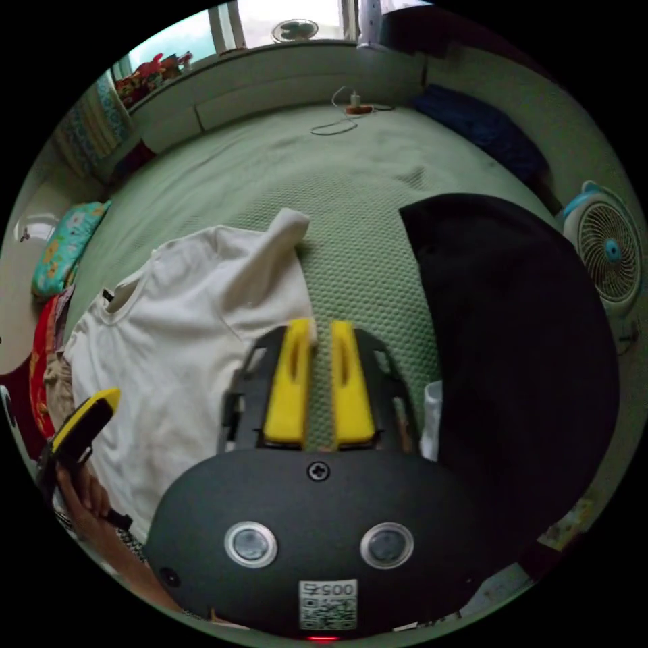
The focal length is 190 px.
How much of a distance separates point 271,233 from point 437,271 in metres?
0.171

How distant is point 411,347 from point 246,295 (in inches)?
7.34

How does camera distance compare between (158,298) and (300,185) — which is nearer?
(158,298)

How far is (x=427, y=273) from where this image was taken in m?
0.117

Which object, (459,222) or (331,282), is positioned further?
(331,282)

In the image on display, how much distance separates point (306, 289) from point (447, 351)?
147 millimetres

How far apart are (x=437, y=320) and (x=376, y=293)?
3.50 inches

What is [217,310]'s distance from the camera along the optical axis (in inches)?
7.81

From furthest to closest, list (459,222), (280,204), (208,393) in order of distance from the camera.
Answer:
(280,204), (208,393), (459,222)

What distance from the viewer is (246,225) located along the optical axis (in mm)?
238

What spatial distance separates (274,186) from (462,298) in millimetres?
335

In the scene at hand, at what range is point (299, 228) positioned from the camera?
0.641 feet

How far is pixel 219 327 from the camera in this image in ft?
0.630

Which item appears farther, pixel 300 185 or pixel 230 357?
pixel 300 185

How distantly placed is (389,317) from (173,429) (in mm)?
285

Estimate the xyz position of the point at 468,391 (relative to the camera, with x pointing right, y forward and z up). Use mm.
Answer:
(79, 85, -34)

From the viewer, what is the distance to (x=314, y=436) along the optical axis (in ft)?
0.527

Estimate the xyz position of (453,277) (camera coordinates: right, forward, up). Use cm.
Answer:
(8.1, 10.3, 3.4)

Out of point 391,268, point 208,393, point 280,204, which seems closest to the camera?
point 208,393

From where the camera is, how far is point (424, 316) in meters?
0.181

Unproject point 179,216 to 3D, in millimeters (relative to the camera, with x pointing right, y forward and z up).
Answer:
(-301, 273, 231)

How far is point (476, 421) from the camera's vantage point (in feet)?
0.250

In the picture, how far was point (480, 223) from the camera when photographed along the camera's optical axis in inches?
3.86
